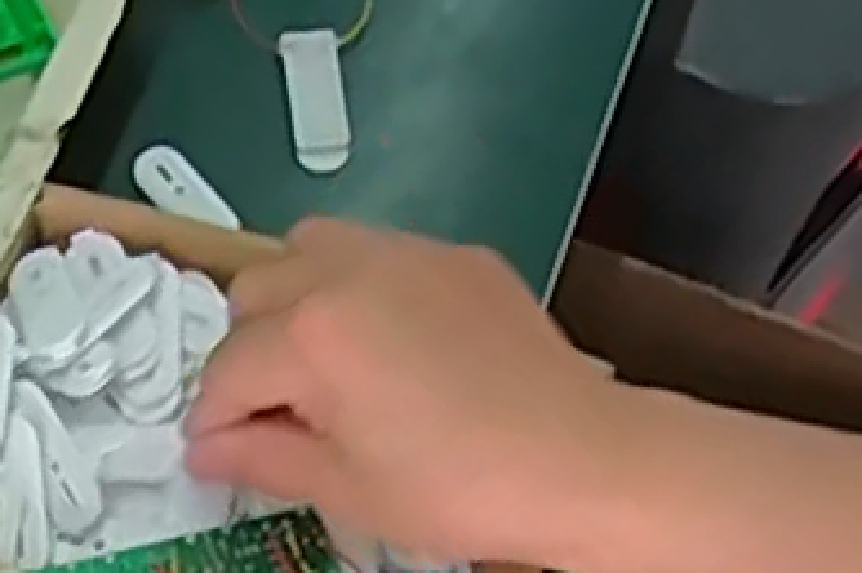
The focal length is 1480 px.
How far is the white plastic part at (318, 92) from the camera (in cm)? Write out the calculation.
Edges: (307, 29), (325, 174)
Real size ≈ 5.5 cm
Size in pixels = √((325 − 307)² + (174 − 29)²) = 146 px
Distance = focal length × real size ÷ size in pixels = 1480 × 5.5 ÷ 146 = 55.8 cm
